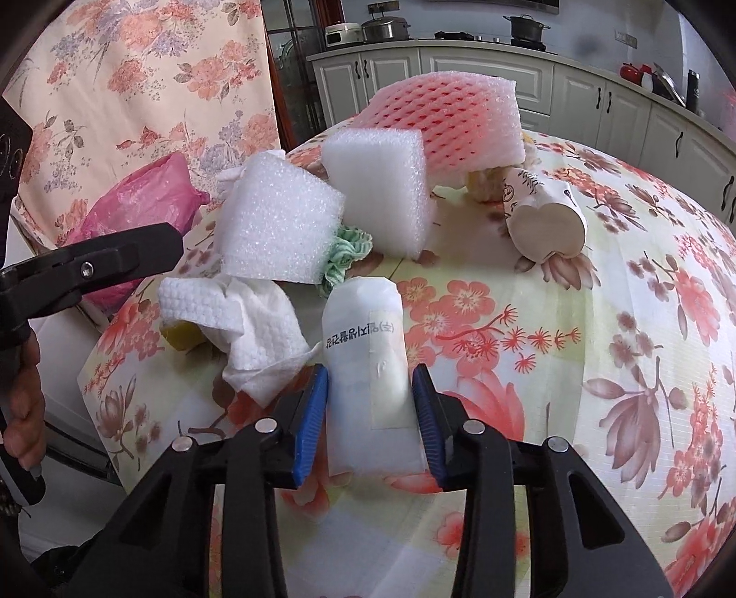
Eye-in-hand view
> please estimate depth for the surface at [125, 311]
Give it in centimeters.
Roughly 21.3 cm from the viewpoint.
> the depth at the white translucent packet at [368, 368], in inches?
Roughly 4.5 in from the viewpoint.
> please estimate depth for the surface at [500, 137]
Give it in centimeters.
The depth is 13.4 cm.
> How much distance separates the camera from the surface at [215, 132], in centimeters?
The surface at [215, 132] sits about 49.9 cm away.
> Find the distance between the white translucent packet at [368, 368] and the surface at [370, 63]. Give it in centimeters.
Around 188.7 cm, point to point.
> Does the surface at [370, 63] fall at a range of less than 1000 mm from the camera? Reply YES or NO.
NO
